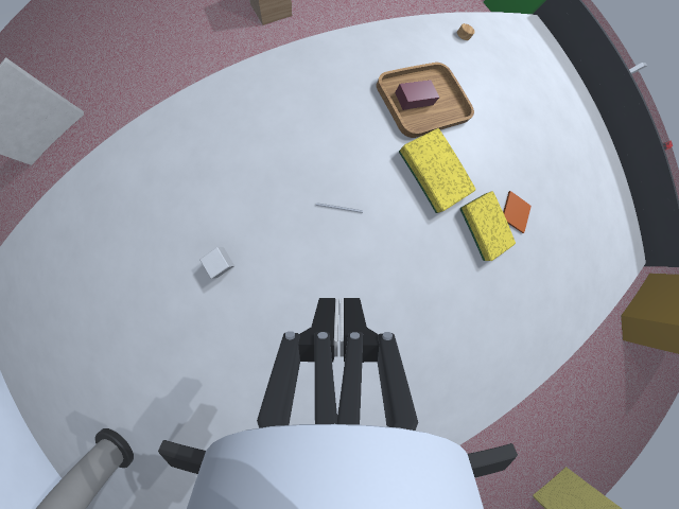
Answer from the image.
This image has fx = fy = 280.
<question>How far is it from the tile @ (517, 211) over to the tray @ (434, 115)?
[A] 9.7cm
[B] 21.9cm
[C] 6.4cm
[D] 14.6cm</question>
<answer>B</answer>
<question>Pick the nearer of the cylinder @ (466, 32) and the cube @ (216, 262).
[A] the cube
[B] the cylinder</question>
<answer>A</answer>
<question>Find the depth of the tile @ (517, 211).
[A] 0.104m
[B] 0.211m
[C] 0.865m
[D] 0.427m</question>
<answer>D</answer>
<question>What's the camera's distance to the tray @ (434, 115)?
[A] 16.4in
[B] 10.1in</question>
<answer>A</answer>
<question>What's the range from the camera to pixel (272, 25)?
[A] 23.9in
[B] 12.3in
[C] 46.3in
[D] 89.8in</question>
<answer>C</answer>
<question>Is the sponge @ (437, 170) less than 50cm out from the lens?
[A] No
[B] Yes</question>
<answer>B</answer>
